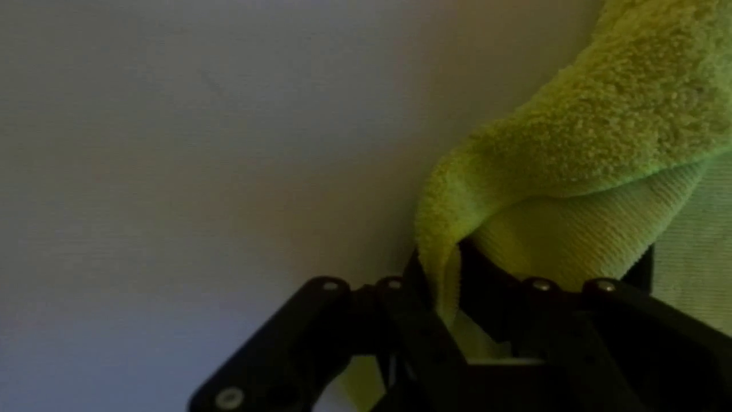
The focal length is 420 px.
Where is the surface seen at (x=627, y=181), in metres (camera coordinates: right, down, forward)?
(0.088, -0.009, 0.143)

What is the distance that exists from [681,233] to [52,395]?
0.913 feet

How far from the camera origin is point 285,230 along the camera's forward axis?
0.554 feet

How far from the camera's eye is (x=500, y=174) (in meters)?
0.149

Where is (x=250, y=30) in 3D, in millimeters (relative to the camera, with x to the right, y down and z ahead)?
(-41, -62, 147)

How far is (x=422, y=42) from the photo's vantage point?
0.149 metres

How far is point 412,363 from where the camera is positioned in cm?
8.8

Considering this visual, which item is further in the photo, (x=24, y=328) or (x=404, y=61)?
(x=24, y=328)

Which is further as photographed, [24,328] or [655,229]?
[24,328]

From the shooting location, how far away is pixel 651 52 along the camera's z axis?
132mm

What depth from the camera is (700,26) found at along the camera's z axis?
0.417 ft

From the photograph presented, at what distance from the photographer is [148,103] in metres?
0.154

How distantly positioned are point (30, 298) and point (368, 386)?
15.4cm

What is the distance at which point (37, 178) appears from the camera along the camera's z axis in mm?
162

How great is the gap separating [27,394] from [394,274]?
0.574 feet

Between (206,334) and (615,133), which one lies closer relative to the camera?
(615,133)

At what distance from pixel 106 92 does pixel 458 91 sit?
128mm

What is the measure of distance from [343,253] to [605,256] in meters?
0.096

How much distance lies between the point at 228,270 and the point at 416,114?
0.098m

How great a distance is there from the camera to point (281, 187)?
16.4 centimetres

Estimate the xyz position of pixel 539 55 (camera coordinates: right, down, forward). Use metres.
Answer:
(0.061, -0.055, 0.150)
